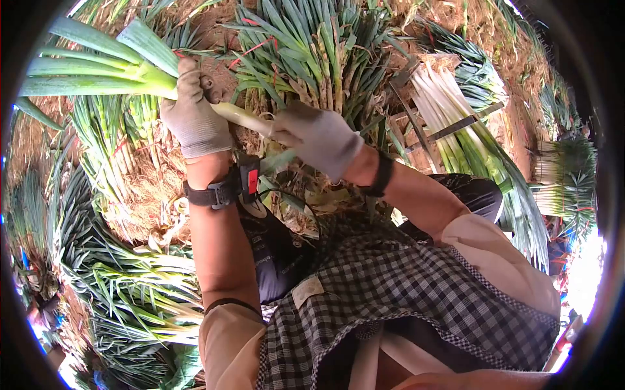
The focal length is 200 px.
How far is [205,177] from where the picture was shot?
0.710ft

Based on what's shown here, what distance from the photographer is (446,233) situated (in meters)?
0.237

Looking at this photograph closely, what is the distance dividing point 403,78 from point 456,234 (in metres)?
0.646

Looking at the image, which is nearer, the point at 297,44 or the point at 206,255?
the point at 206,255

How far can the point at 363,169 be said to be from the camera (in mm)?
245

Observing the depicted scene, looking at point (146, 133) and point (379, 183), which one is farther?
point (146, 133)

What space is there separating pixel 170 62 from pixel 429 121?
759 millimetres

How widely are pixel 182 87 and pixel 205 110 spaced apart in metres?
0.041

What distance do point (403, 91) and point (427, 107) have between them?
4.42 inches

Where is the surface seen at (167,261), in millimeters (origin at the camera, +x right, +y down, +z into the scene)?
(-606, 290, 679)

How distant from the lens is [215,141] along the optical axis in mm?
207

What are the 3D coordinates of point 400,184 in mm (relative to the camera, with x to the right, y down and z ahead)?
(132, -14, 260)

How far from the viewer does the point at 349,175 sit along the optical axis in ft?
0.817

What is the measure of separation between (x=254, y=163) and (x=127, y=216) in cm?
76.6

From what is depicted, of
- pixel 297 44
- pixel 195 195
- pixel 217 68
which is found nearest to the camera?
pixel 195 195

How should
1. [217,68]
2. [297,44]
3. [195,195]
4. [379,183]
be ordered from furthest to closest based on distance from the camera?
[217,68] > [297,44] > [379,183] > [195,195]

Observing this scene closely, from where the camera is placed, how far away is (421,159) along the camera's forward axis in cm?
84.2

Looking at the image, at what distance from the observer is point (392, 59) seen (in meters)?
0.849

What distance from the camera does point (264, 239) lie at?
0.350m

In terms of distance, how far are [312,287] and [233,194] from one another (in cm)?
16.1

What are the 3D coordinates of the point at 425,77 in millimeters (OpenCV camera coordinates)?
(419, -412, 524)

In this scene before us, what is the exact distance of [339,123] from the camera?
0.244m

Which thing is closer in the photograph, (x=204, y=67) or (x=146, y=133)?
(x=146, y=133)
